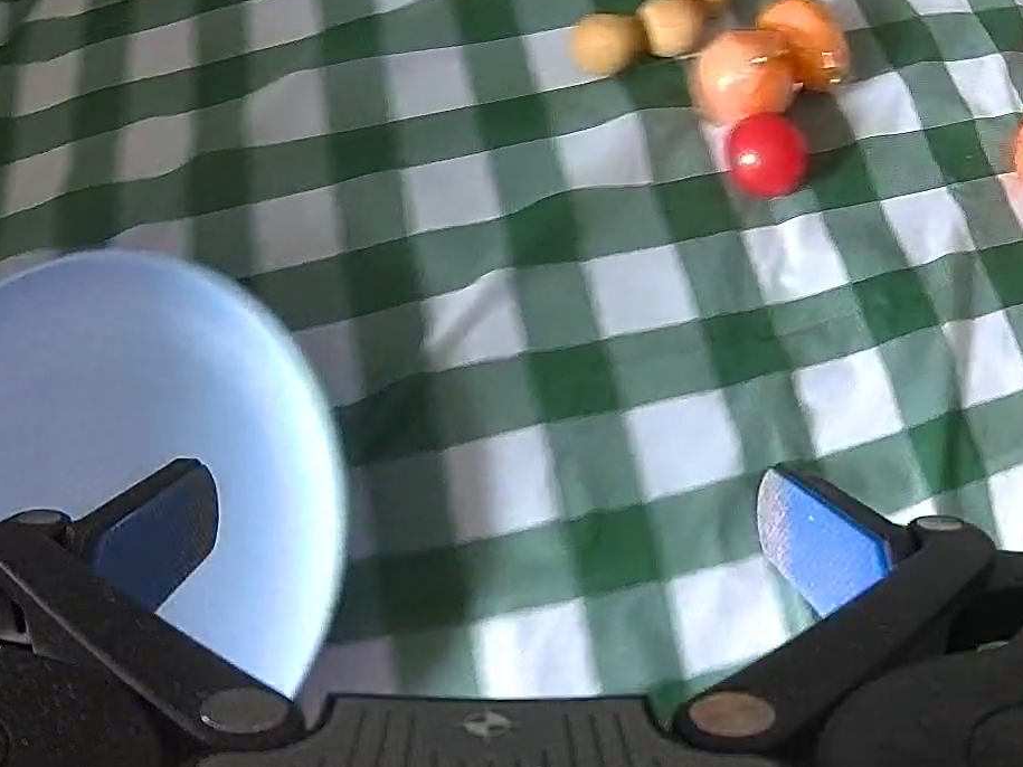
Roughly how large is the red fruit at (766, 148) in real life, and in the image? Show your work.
Actual size ~ 3.0 cm
Endpoints: (766, 115), (766, 197)
Size in the image = 197 - 115 = 82 px
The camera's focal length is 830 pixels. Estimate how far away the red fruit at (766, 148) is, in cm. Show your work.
Depth = focal length * actual size / size in the image = 830 * 3.0 / 82 = 30.4 cm
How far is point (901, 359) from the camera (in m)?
0.26
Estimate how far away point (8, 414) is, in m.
0.27
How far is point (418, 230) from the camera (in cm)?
30.4
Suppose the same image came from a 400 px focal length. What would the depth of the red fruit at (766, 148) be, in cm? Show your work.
Depth = focal length * actual size / size in the image = 400 * 3.0 / 82 = 14.6 cm
